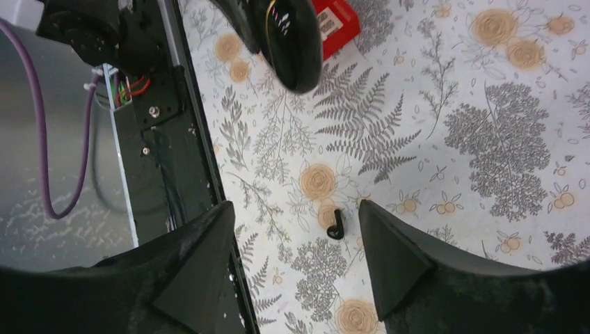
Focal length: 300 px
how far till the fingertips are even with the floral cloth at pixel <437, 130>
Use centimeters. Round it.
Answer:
~14 cm
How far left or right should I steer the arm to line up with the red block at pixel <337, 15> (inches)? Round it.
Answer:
right: 2 in
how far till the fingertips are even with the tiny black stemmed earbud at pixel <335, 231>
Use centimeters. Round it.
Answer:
~7 cm
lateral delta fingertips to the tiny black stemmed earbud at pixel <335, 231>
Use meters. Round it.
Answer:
right: 0.04 m
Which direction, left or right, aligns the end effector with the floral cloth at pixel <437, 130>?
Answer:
right
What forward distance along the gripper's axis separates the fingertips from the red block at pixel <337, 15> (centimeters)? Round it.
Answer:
~28 cm
